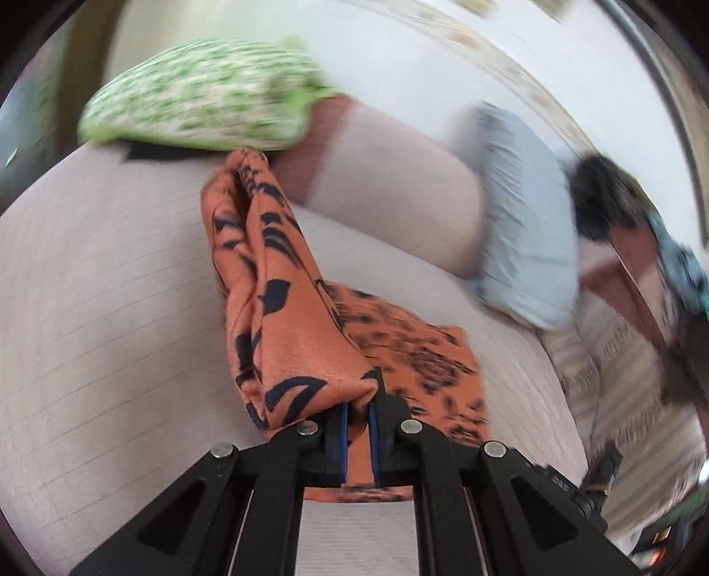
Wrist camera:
Depth-wise, of the pink bolster at [390, 186] and the green patterned pillow at [204, 107], the nearer is the green patterned pillow.
Depth-wise, of the spot at pixel [582, 261] and the spot at pixel [322, 362], the nearer is the spot at pixel [322, 362].
Depth-wise, of the spot at pixel [289, 163] and the spot at pixel [481, 290], the nearer is the spot at pixel [289, 163].
Depth-wise, of the spot at pixel [325, 266] and the light blue pillow at [519, 222], the nearer is the spot at pixel [325, 266].
Depth-wise, of the spot at pixel [190, 403] and the spot at pixel [375, 122], the nearer is the spot at pixel [190, 403].
A string stretched from the light blue pillow at [519, 222] to the pink bolster at [390, 186] would measure 32cm.
